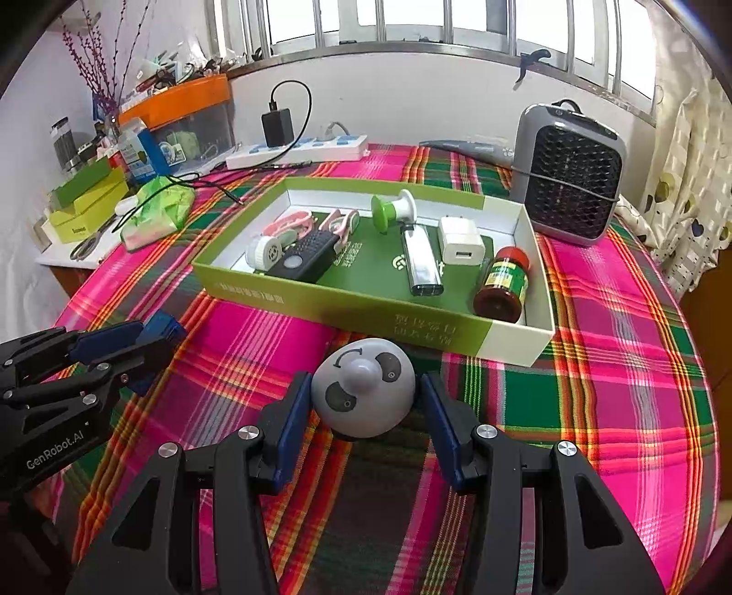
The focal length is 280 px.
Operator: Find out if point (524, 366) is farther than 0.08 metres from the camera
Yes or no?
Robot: Yes.
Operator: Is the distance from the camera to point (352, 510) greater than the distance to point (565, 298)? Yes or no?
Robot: No.
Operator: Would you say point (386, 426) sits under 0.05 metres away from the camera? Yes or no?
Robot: No.
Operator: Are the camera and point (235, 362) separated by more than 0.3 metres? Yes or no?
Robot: No.
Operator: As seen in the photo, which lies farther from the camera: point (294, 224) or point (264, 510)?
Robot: Point (294, 224).
